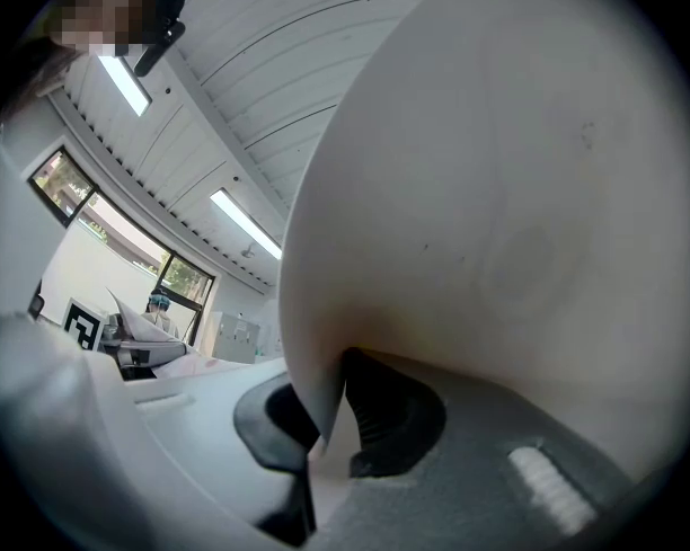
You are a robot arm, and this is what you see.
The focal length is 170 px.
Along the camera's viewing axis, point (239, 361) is 241 cm out.
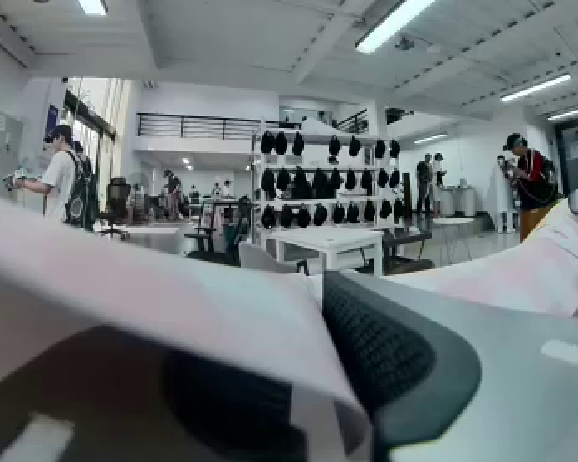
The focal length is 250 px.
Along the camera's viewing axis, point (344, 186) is 302 cm out.
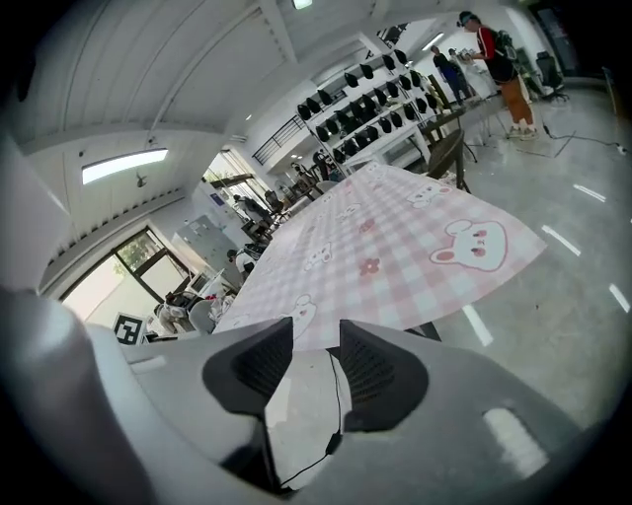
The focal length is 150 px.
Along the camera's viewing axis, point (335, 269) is 29 cm out.
